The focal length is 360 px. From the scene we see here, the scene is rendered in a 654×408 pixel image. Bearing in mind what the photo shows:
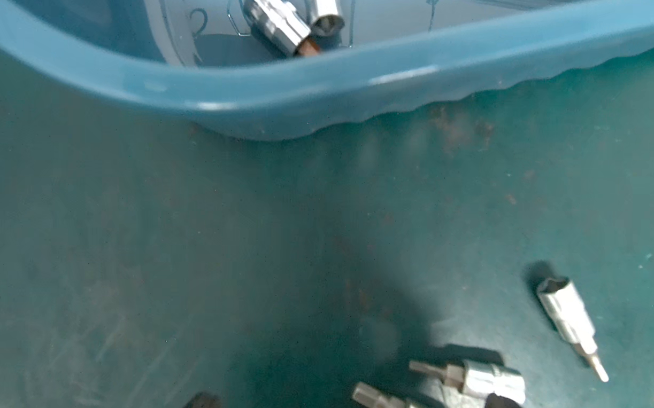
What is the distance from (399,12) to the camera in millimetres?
118

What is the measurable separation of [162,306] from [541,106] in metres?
0.137

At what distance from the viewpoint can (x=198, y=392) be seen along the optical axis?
109 millimetres

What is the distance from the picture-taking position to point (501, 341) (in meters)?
0.111

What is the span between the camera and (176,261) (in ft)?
0.368

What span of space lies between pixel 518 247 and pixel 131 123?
128 millimetres

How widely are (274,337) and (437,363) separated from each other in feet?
0.171

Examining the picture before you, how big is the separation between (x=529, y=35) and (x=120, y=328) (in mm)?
123

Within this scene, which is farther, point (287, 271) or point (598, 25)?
point (287, 271)

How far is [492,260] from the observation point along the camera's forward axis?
113mm

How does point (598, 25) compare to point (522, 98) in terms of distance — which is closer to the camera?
point (598, 25)

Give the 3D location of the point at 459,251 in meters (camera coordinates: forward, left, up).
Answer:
(0.114, -0.044, -0.015)

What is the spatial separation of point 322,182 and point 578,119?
0.091 m

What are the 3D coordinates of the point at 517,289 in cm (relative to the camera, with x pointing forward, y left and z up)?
(11.3, -6.3, -2.6)

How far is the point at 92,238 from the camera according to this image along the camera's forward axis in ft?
0.369

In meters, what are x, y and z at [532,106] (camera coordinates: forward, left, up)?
(0.118, -0.071, 0.031)

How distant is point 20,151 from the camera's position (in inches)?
4.51

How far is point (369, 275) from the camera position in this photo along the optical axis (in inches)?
4.43

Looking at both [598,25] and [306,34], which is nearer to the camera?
[598,25]

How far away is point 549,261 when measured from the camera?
0.373 feet

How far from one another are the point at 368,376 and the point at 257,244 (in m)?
0.052
